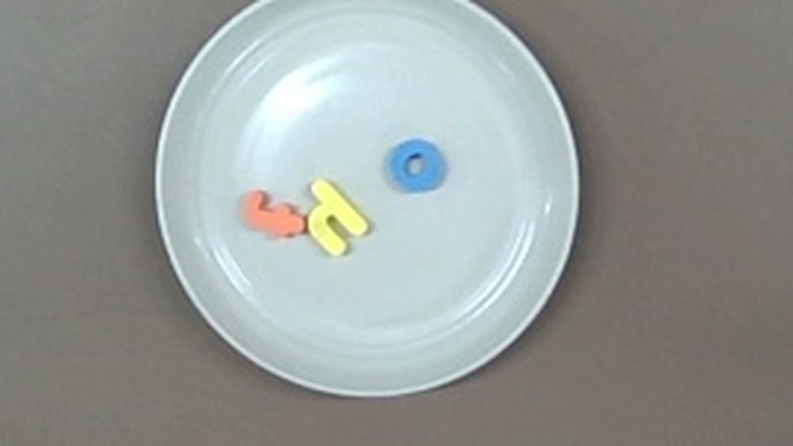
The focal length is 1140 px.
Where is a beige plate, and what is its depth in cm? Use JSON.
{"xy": [480, 315], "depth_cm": 55.9}
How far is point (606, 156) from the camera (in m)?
0.558
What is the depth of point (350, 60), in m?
0.538
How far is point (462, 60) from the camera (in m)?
0.535
